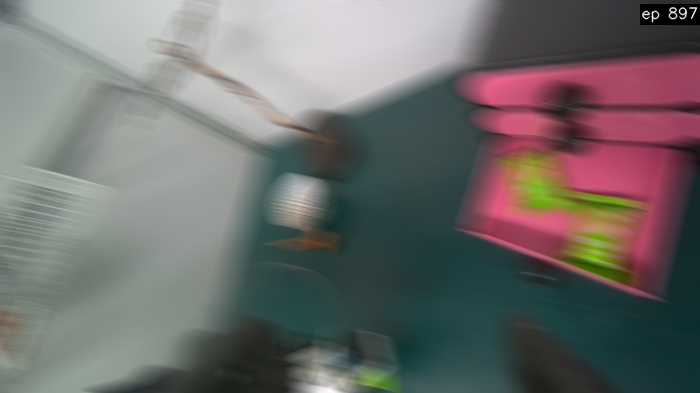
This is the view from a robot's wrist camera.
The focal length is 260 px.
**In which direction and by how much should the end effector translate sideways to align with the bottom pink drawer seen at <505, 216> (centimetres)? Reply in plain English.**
It comes to 17.2 cm right.

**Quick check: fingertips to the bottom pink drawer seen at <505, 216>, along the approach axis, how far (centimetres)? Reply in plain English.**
Roughly 23.8 cm.

